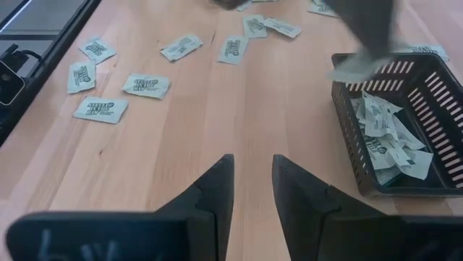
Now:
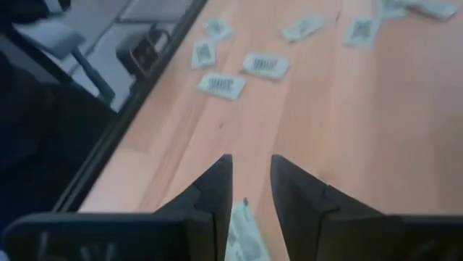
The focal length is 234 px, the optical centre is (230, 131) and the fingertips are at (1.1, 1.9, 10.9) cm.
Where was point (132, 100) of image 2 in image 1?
out of view
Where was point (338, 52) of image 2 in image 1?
[213, 69]
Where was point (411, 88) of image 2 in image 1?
[272, 96]
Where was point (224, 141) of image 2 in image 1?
[105, 168]
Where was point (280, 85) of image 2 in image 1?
[162, 104]
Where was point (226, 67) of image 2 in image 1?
[106, 89]
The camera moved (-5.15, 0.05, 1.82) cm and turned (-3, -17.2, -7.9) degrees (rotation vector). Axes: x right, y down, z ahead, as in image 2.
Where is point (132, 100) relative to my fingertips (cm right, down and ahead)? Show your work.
Match in image 1: out of view, so can't triangulate
Depth ≈ 32.0 cm
Right of the camera ≈ -13.6 cm
Down from the camera ≈ -4.3 cm
From the fingertips = (right, down, depth) − fingertips = (-13.6, -4.3, 32.0) − (1.1, 1.9, 10.9) = (-14.7, -6.2, 21.1) cm
Between the fingers? no
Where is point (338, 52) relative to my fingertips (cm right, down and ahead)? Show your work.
Match in image 1: (213, 69)
Lens distortion: small
Without the rotation = (213, 69) rotated by (3, 17.2, 7.9) degrees = (294, 57)
Parallax in x = 294 − 338 = -44 px
Pixels from centre = 294 − 230 = 64 px
Depth = (focal length × move right − pixels from centre × move ahead) ÷ parallax = (234 × (-5.15) − 64 × 1.82) ÷ (-44) = (-1205.1 − 116.48) ÷ (-44) = -1321.58 ÷ (-44) = 30.0 cm
Right of the camera = (x − centre x) × depth ÷ focal length = (338 − 230) × 30.0 ÷ 234 = 13.8 cm
Down from the camera = (y − centre y) × depth ÷ focal length = (52 − 131) × 30.0 ÷ 234 = -10.1 cm
From the fingertips = (right, down, depth) − fingertips = (13.8, -10.1, 30.0) − (1.1, 1.9, 10.9) = (12.7, -12.0, 19.1) cm
Between the fingers? no
